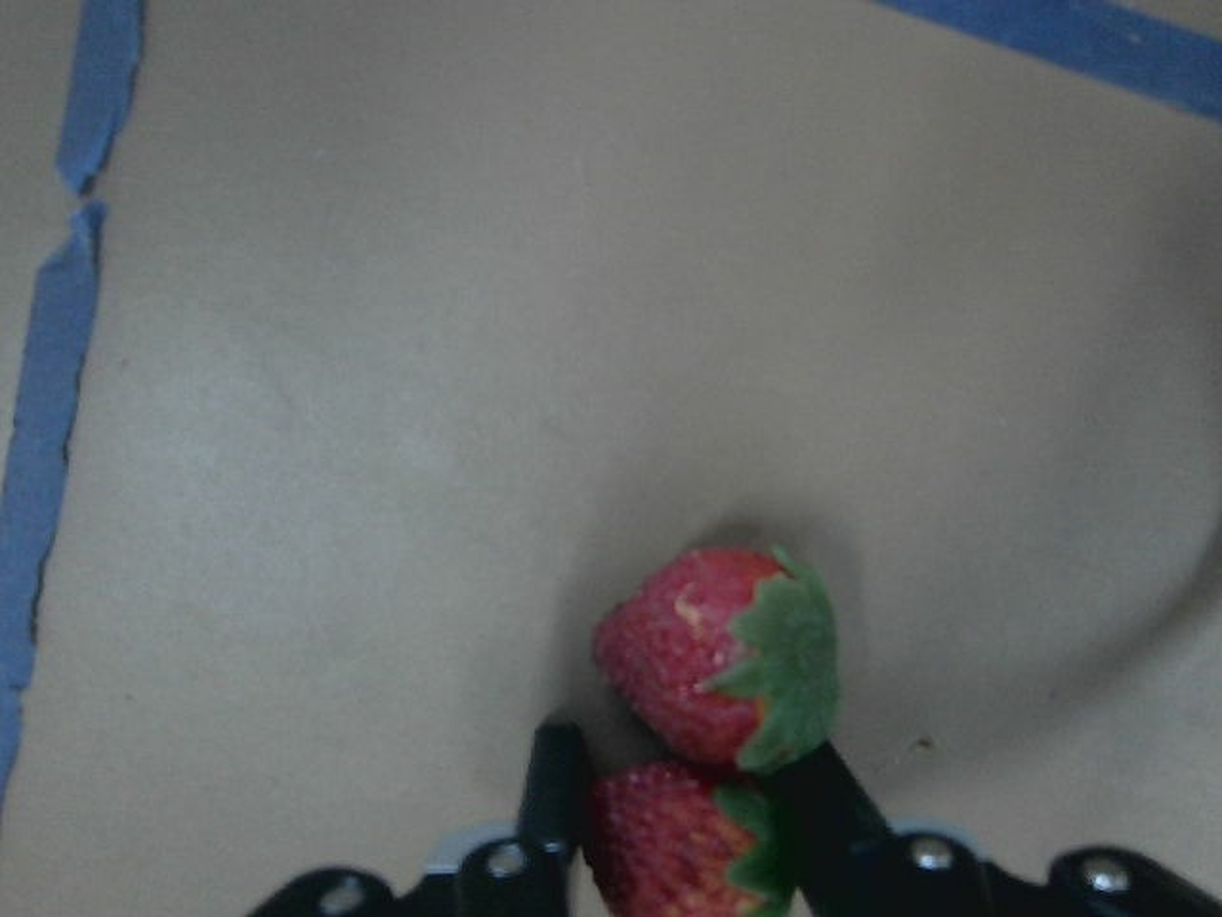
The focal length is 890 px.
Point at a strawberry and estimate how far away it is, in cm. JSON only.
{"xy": [718, 654], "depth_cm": 11.5}
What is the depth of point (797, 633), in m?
0.118
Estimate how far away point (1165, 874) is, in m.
0.105
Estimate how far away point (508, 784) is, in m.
0.153
